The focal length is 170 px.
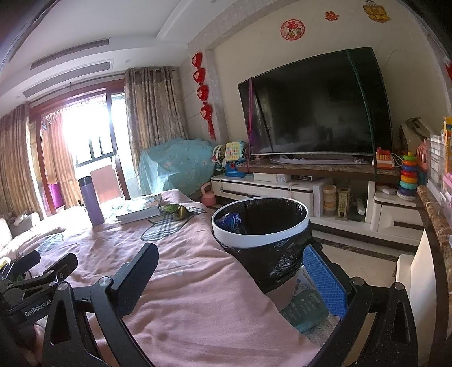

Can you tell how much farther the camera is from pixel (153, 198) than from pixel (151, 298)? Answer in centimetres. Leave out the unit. 43.1
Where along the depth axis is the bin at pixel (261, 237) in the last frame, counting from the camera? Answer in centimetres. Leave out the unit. 26.1
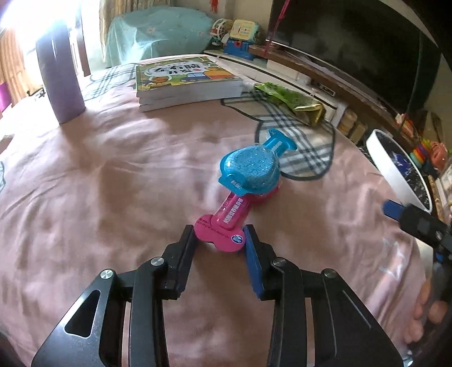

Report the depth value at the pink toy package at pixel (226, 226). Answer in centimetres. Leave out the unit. 11.3
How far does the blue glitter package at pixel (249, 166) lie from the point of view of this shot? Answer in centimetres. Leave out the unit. 12.1
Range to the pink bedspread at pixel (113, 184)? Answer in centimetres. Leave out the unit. 13.8
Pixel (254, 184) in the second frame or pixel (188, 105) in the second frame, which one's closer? pixel (254, 184) in the second frame
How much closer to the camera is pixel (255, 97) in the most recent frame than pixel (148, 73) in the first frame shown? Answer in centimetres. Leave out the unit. 179.0
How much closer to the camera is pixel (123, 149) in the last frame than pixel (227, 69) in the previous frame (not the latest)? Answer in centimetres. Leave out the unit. 145.9
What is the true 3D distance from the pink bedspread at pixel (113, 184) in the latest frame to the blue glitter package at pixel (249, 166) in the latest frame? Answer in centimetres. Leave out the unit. 11.8
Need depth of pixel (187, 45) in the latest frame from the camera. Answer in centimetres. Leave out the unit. 106.9
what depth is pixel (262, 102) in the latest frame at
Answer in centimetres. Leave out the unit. 24.4
